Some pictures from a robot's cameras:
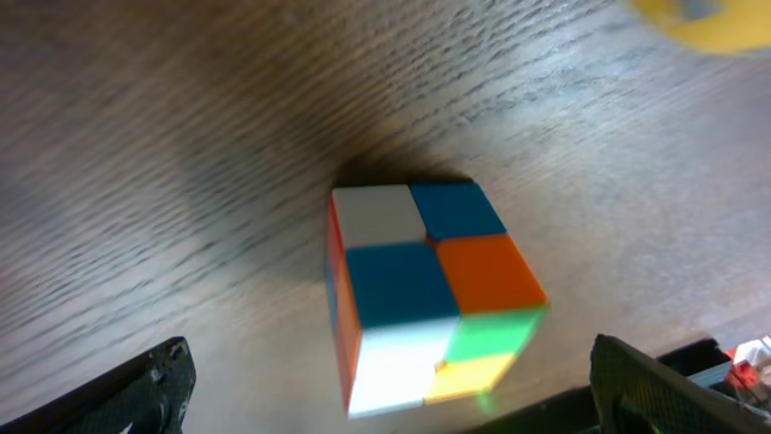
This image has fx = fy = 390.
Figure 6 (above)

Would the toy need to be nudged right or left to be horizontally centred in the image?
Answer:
left
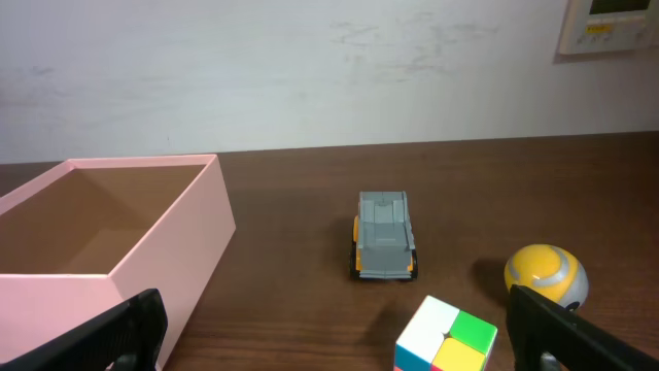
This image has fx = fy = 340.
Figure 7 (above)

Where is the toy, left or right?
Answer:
right
